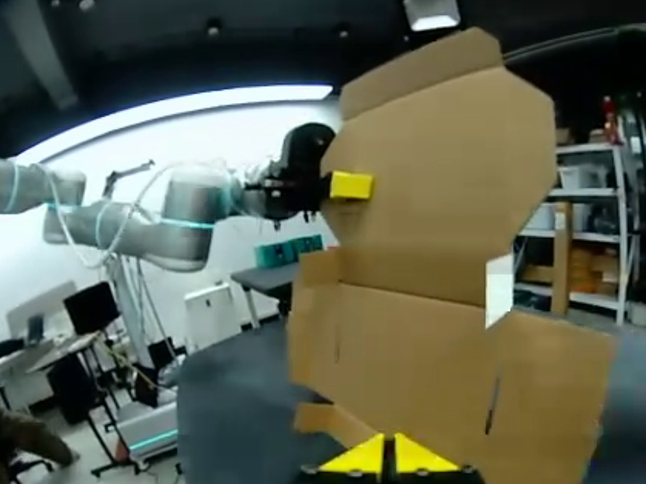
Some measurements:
The distance from the camera to the spot at pixel (148, 440) exceeds that to the spot at pixel (366, 332) by 99.1 centimeters.
The picture puts the spot at pixel (645, 461) at a depth of 12.5 centimeters.
As the crow flies, the spot at pixel (366, 332) to the spot at pixel (592, 344) is 20.9 centimeters.
The distance between the lens and the spot at pixel (179, 111) is 283.6 centimeters.
